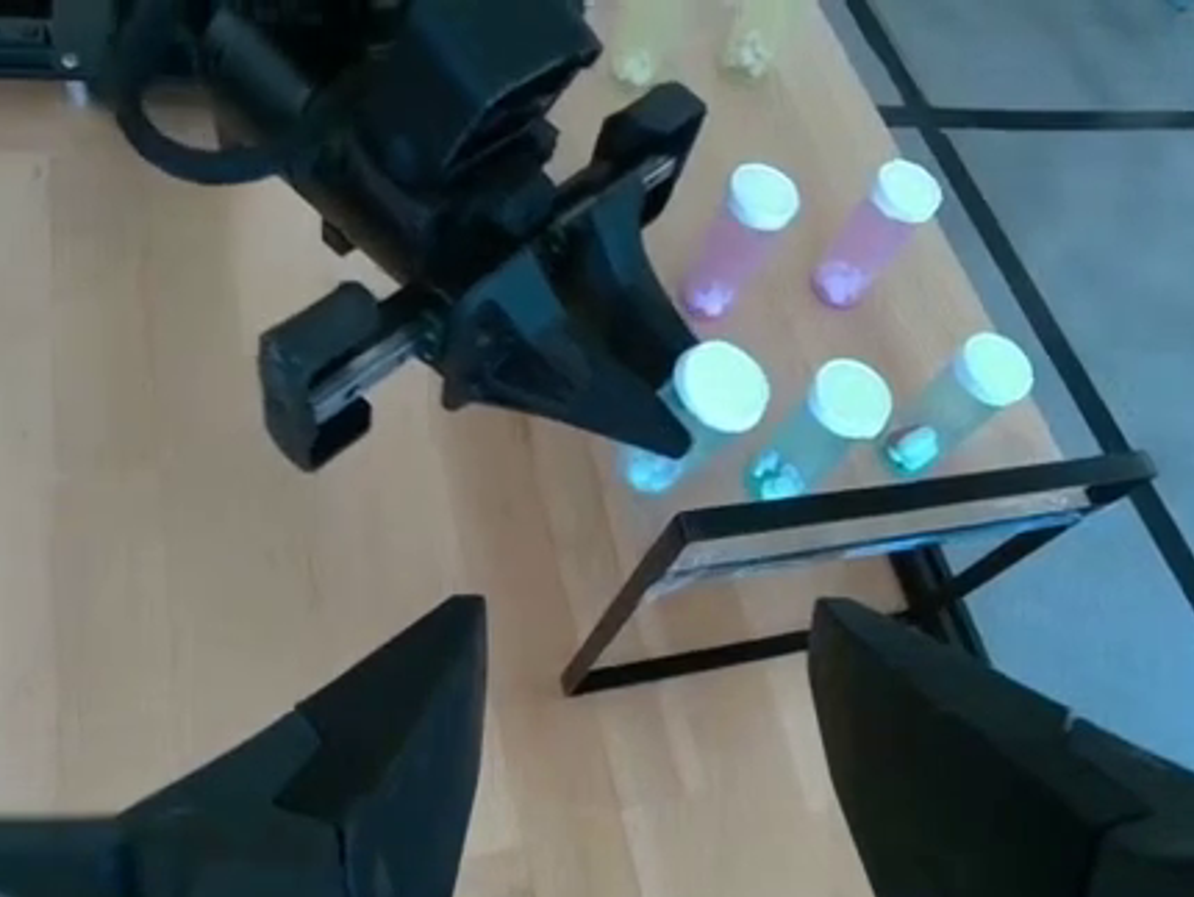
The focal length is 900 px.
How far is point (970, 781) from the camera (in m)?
0.073
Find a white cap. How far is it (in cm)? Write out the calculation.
Location: (717, 376)
Edges: (687, 351), (757, 421)
Size in pixels = √((757 − 687)² + (421 − 351)²) = 99 px
Actual size ≈ 2.9 cm
Distance from the camera = focal length × actual size / size in pixels = 900 × 2.9 / 99 = 26.4 cm
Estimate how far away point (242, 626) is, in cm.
42.0
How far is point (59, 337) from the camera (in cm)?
46.7
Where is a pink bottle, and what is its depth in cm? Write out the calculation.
Location: (903, 204)
Edges: (832, 304), (921, 170)
Size in pixels = √((921 − 832)² + (304 − 170)²) = 161 px
Actual size ≈ 6.4 cm
Distance from the camera = focal length × actual size / size in pixels = 900 × 6.4 / 161 = 35.8 cm
